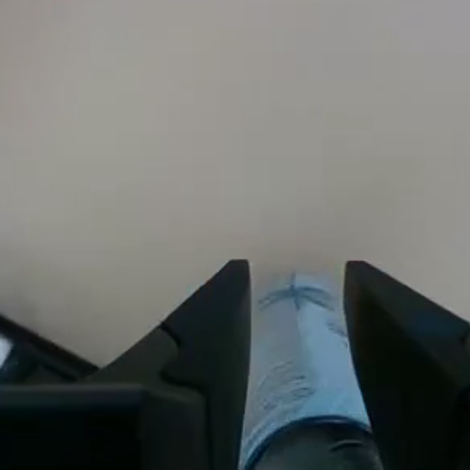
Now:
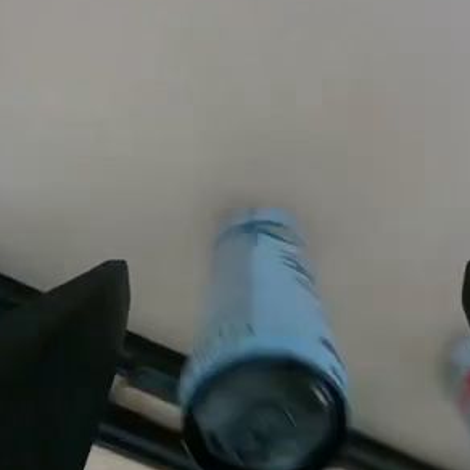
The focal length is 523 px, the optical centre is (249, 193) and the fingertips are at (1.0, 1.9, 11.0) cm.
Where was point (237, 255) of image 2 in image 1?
[286, 318]
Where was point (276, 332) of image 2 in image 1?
[332, 397]
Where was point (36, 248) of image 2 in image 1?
[68, 301]
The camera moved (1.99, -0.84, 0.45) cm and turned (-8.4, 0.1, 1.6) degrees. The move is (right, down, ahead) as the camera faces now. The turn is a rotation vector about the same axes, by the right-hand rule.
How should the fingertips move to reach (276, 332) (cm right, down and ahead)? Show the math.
Match in image 1: (332, 397)
Lens distortion: small
With the camera's turn undone = (332, 397) rotated by (8.4, -0.1, -1.6) degrees = (332, 311)
Shift in x = 332 - 276 = 56 px
Pixels from centre = 332 - 249 = 83 px
Depth = (focal length · move right - pixels from centre · move ahead) / shift = (523 · 1.99 - 83 · 0.45) / 56 = (1040.77 - 37.35) / 56 = 1003.42 / 56 = 17.9 cm
Right of the camera = (x - centre x) · depth / focal length = (276 - 249) · 17.9 / 523 = 0.9 cm
Down from the camera = (y - centre y) · depth / focal length = (332 - 193) · 17.9 / 523 = 4.8 cm
Offset = (right, down, depth) - fingertips = (0.9, 4.8, 17.9) - (1.0, 1.9, 11.0) = (-0.1, 2.9, 6.9) cm
Would closing now pinch that exact spot? no
